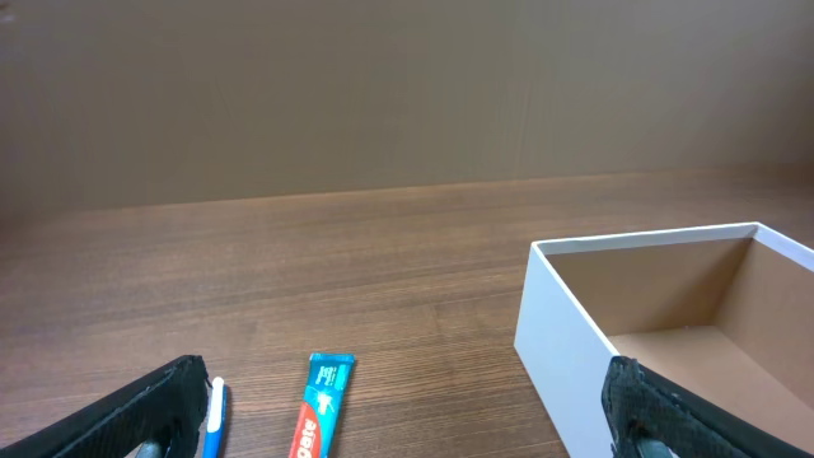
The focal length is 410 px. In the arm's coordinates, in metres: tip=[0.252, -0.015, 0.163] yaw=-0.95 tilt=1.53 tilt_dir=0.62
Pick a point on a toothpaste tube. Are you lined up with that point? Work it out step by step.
Toothpaste tube: at (322, 407)
Where the gripper would land if it went straight down: below the image
Error right in the image: about -0.057 m
Error up in the image: about 0.117 m
Image right, in the arm's axes = (cos(yaw), sin(yaw)) = (cos(-0.95), sin(-0.95)) = (0.582, -0.813)
Image up, in the arm's axes = (-sin(yaw), cos(yaw)) = (0.813, 0.582)
Move = error right * image right + error up * image up = -0.057 * (0.582, -0.813) + 0.117 * (0.813, 0.582) = (0.062, 0.114) m
Target = tip + move = (0.252, -0.015) + (0.062, 0.114) = (0.314, 0.099) m
Distance to move = sqrt(0.062^2 + 0.114^2) = 0.130 m
Lined up (within 0.02 m)? 0.130 >= 0.02, so no
